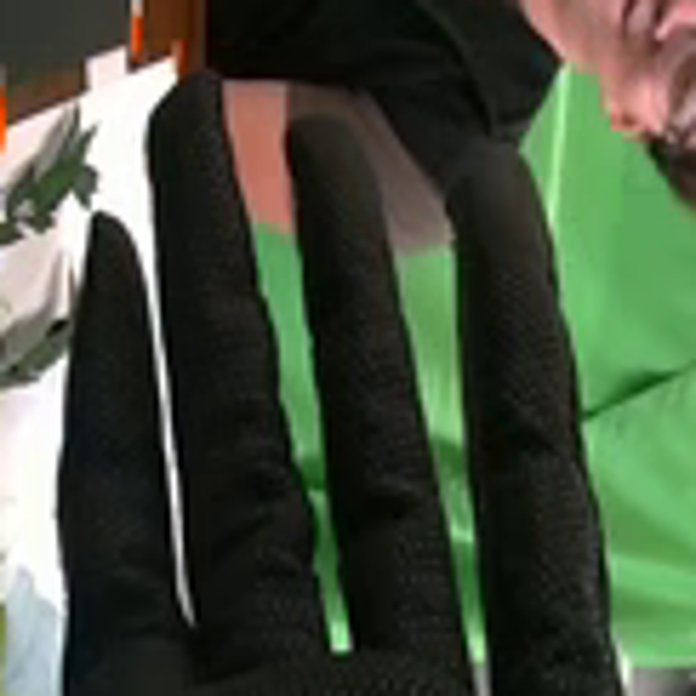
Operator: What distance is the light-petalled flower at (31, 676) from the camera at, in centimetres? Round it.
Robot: The camera sees the light-petalled flower at (31, 676) at a depth of 22 cm.
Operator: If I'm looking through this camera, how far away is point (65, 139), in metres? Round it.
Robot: Along the camera's viewing axis, point (65, 139) is 0.27 m out.
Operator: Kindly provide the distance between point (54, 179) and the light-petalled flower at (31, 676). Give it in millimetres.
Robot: A string stretched from point (54, 179) to the light-petalled flower at (31, 676) would measure 110 mm.
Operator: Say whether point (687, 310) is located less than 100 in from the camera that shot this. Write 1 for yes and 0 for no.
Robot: 1
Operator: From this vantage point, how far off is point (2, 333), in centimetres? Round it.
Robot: Seen from the camera, point (2, 333) lies at a depth of 23 cm.
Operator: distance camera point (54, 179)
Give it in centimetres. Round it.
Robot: Relative to the camera, point (54, 179) sits at a depth of 26 cm.
